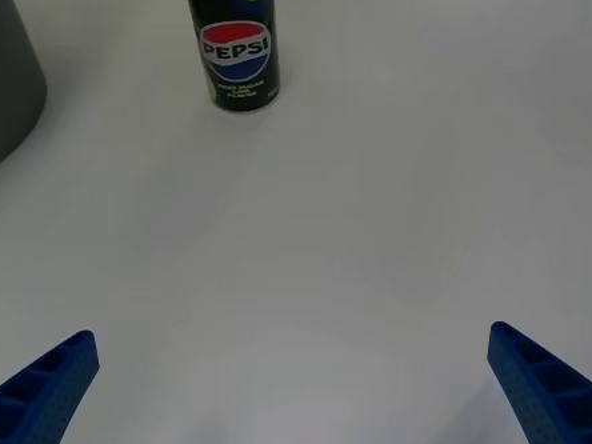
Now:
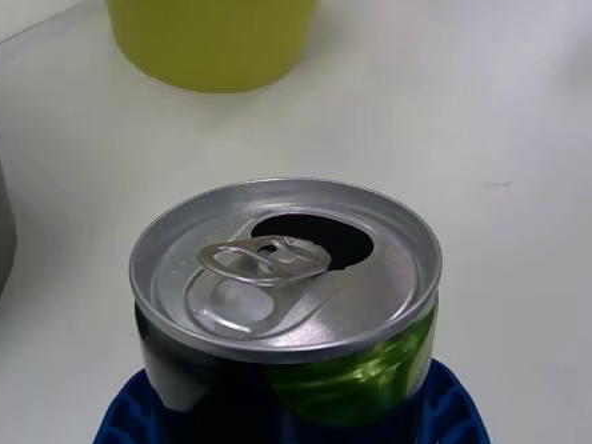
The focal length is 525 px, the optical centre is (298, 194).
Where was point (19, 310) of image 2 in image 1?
[59, 107]
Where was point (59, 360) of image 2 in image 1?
[96, 125]
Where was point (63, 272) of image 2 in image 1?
[81, 81]
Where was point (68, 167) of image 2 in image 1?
[62, 25]
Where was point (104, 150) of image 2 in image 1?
[84, 9]
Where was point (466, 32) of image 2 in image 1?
out of view
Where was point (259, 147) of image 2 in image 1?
out of view
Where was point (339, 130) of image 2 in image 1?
out of view
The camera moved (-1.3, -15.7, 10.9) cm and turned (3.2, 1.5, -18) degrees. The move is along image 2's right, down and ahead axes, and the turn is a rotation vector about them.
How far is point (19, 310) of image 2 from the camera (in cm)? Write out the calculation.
In image 1: (59, 107)
Lens distortion: small
Without the rotation = (59, 107) rotated by (-3.2, -1.5, 18) degrees = (80, 64)
Shift in y = 64 - 310 = -246 px
Pixels from centre = 64 - 194 = -130 px
Depth = (focal length · move down - pixels from centre · move ahead) / shift = (525 · (-15.7) - (-130) · 10.9) / (-246) = (-8242.5 - (-1417)) / (-246) = -6825.5 / (-246) = 27.7 cm
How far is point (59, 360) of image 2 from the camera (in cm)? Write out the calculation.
In image 1: (96, 125)
Lens distortion: small
Without the rotation = (96, 125) rotated by (-3.2, -1.5, 18) degrees = (109, 93)
Shift in y = 93 - 360 = -267 px
Pixels from centre = 93 - 194 = -101 px
Depth = (focal length · move down - pixels from centre · move ahead) / shift = (525 · (-15.7) - (-101) · 10.9) / (-267) = (-8242.5 - (-1100.9)) / (-267) = -7141.6 / (-267) = 26.7 cm
